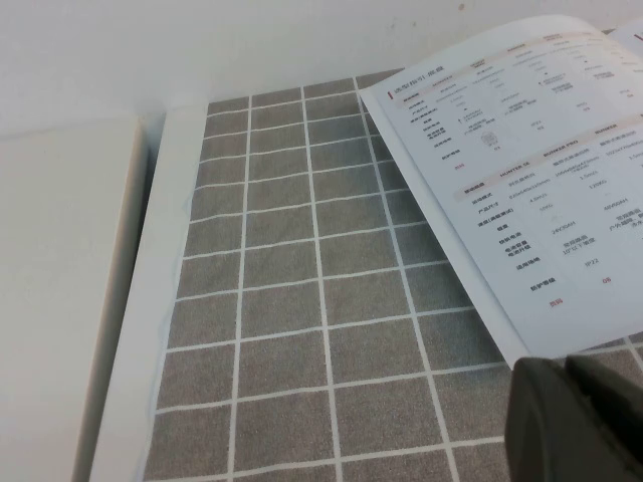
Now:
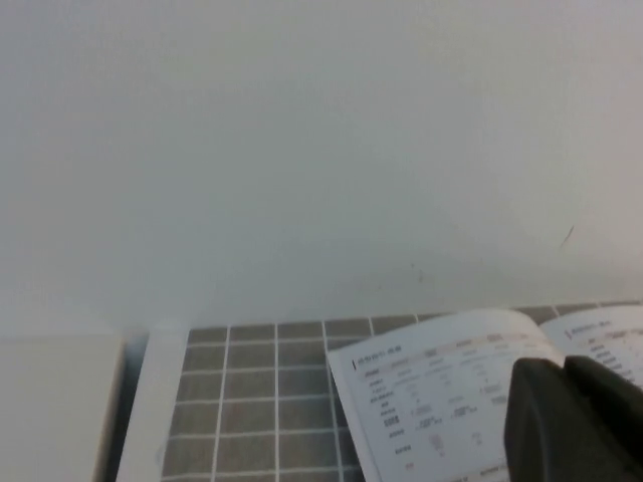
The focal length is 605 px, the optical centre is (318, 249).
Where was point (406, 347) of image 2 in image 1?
[449, 66]
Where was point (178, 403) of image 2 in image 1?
[202, 161]
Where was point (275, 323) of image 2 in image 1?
[301, 87]
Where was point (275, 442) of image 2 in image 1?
[309, 180]
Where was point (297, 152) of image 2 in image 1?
out of view
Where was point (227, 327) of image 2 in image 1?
[249, 96]
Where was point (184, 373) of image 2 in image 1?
[206, 137]
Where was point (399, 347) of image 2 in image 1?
[441, 68]
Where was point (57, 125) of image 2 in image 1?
out of view
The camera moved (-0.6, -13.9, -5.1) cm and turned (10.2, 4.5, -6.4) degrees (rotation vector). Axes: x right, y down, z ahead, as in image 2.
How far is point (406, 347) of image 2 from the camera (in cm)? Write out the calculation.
Match in image 1: (449, 66)
Lens distortion: small
With the camera's turn undone = (449, 66) rotated by (-10.2, -4.5, 6.4) degrees = (409, 192)
Disparity in y = 192 - 347 = -155 px
Pixels from centre = 192 - 249 = -57 px
Depth = (focal length * move down - pixels from centre * move ahead) / disparity = (605 * (-13.9) - (-57) * (-5.1)) / (-155) = (-8409.5 - 290.7) / (-155) = -8700.2 / (-155) = 56.1 cm
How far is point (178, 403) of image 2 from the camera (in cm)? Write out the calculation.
Match in image 1: (202, 161)
Lens distortion: small
With the camera's turn undone = (202, 161) rotated by (-10.2, -4.5, 6.4) degrees = (158, 253)
Disparity in y = 253 - 403 = -150 px
Pixels from centre = 253 - 249 = 4 px
Depth = (focal length * move down - pixels from centre * move ahead) / disparity = (605 * (-13.9) - 4 * (-5.1)) / (-150) = (-8409.5 - (-20.4)) / (-150) = -8389.1 / (-150) = 55.9 cm
